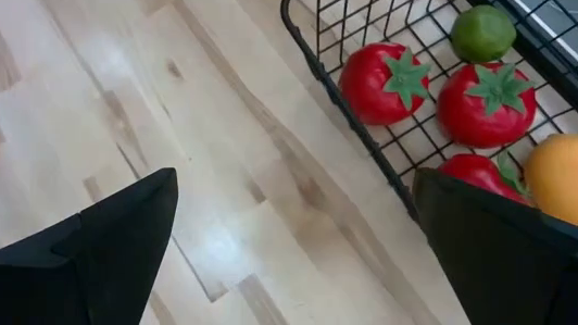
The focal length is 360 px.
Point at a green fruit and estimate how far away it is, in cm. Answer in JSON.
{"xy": [485, 33], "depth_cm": 29.5}
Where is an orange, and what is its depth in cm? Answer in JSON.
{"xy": [574, 183], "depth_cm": 25.0}
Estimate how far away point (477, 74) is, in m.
0.265
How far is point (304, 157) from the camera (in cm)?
31.8
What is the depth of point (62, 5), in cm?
37.2
